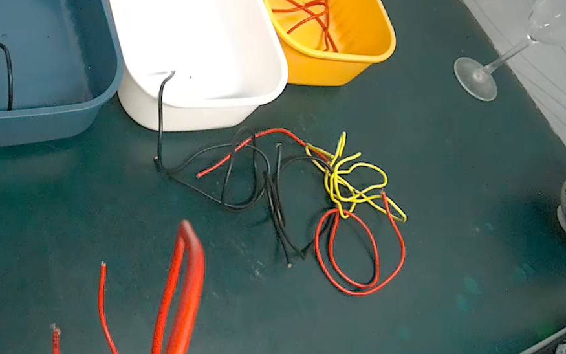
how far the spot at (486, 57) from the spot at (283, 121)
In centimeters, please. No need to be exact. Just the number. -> 40
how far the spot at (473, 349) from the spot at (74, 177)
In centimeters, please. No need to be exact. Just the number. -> 41
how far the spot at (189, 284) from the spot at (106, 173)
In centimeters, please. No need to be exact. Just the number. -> 30
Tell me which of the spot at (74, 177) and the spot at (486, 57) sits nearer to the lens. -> spot at (74, 177)
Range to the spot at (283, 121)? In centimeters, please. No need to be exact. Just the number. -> 50
